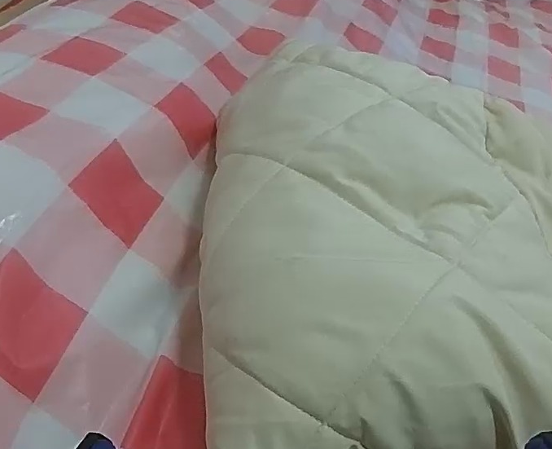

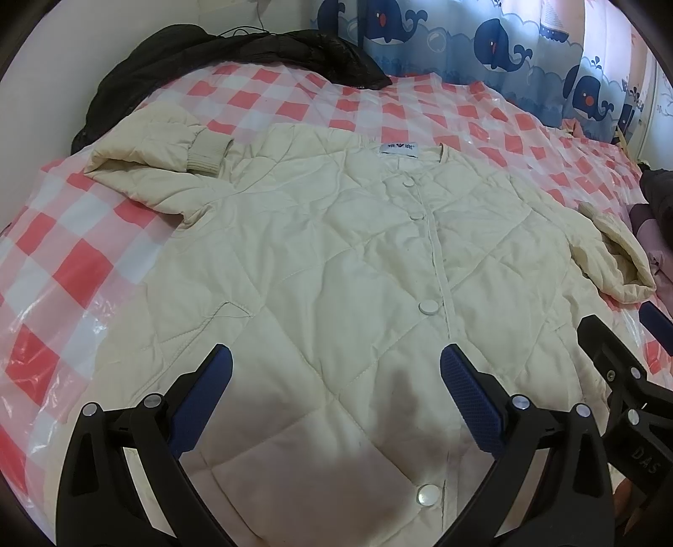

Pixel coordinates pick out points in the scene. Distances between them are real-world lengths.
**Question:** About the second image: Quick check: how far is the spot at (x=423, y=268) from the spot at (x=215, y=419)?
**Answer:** approx 19.3 cm

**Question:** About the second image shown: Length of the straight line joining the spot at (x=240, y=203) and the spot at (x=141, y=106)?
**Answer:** Around 37.2 cm, point to point.

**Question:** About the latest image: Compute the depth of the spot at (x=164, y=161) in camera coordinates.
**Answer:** Somewhere near 24.9 cm.

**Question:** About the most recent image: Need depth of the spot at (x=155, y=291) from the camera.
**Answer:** Somewhere near 18.7 cm.

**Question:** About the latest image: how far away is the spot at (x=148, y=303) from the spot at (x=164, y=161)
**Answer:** Around 18.7 cm.

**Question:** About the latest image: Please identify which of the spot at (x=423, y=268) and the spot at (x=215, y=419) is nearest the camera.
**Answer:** I'd say the spot at (x=215, y=419).

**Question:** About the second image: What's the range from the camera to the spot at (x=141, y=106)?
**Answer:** I'd say 31.9 cm.

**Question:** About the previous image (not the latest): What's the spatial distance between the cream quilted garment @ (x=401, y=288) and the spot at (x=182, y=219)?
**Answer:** Approximately 19.0 cm.

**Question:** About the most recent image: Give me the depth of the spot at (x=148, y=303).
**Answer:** Somewhere near 17.8 cm.

